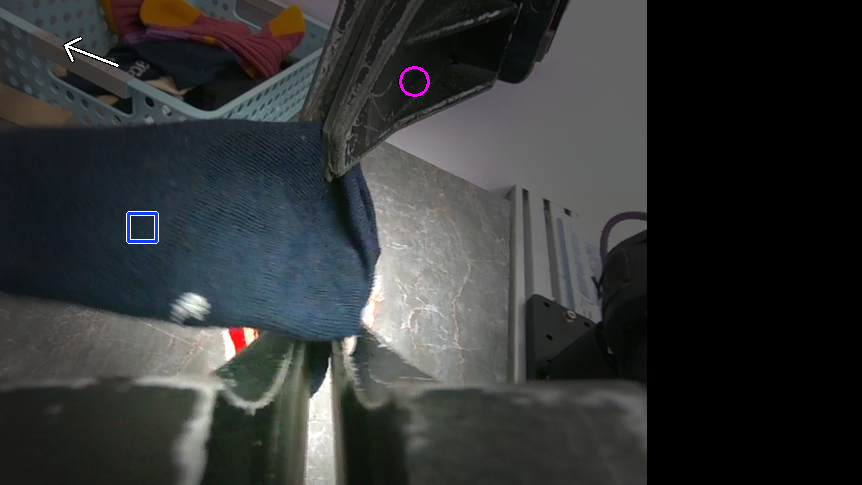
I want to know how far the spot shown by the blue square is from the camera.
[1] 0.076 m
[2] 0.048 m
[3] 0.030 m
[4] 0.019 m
[1]
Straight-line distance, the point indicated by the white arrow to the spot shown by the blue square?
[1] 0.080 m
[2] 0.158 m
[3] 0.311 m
[3]
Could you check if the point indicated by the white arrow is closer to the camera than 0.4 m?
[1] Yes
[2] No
[1]
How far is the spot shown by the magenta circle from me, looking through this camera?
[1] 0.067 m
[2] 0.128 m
[2]
